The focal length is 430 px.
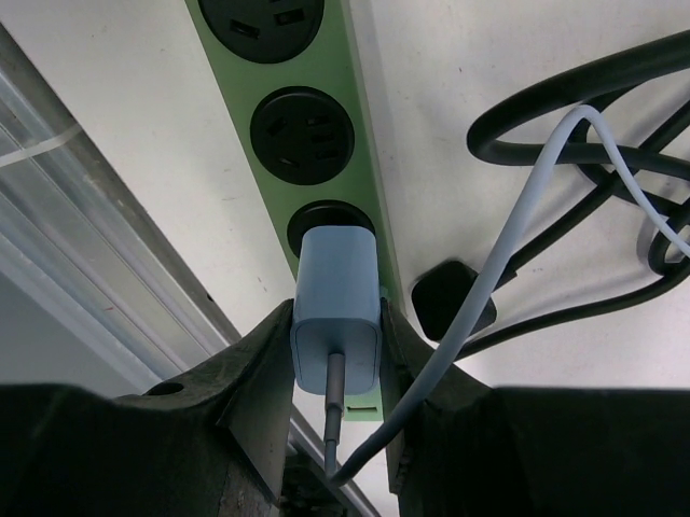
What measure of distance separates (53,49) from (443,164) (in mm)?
161

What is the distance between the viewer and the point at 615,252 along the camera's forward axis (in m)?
0.217

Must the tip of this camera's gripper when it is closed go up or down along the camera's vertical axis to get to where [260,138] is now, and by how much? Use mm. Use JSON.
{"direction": "up", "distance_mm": 60}

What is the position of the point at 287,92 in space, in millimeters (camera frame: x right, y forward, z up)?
(-22, 138, 54)

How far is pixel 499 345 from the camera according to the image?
0.269 m

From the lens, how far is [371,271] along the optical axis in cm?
13.7

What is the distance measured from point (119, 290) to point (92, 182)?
0.071 meters

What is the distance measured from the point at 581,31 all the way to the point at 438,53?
0.051 metres

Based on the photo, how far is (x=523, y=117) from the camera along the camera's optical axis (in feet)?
0.324

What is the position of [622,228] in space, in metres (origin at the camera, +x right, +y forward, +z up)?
(0.133, 0.207, 0.013)

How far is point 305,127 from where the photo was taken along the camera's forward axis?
0.478 feet

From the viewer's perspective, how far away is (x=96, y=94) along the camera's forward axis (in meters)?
0.171

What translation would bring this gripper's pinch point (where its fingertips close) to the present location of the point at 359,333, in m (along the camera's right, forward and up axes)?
(0.007, -0.040, -0.001)

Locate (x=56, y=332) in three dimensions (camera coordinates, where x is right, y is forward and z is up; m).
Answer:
(-0.188, 0.265, -0.048)

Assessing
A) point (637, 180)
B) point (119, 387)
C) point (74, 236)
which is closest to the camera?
point (637, 180)

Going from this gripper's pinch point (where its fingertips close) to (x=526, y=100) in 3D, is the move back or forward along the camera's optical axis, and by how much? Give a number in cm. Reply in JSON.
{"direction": "back", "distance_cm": 5.3}

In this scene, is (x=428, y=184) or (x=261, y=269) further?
(x=261, y=269)

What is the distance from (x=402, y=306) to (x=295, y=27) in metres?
0.144

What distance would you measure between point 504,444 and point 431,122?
0.161m

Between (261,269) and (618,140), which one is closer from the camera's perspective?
(618,140)

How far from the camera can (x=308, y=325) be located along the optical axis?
0.379 feet

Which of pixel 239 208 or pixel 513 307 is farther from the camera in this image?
pixel 513 307

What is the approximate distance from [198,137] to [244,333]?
0.131 m

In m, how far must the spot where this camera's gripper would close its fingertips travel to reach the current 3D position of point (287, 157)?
0.057

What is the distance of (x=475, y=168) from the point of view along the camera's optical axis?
0.189 meters

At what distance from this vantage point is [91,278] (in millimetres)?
235

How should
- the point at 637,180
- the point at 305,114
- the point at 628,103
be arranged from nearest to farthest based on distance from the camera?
the point at 305,114, the point at 628,103, the point at 637,180
